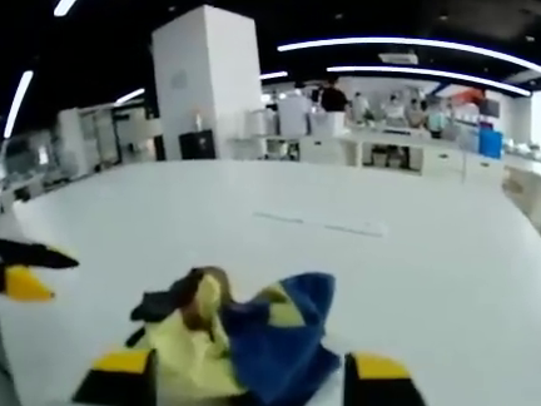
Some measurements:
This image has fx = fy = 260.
(1) does the surface at (97, 244) sit closer to the lens than the white table at pixel (436, 272) does
Reply YES or NO.
Solution: NO
(2) The surface at (387, 93) is it farther from camera than the garment at pixel (239, 340)? Reply YES or NO.
Solution: YES
(3) Of the two, the surface at (442, 387) and the surface at (406, 356), which is closest to the camera?
Solution: the surface at (442, 387)
(4) Determine whether the surface at (333, 135) is located at a distance greater than 1500 mm from the camera. Reply YES or NO.
Solution: YES
(5) what is distance between the white table at pixel (436, 272) and the surface at (97, 244)
Use mm.
Solution: ~672 mm
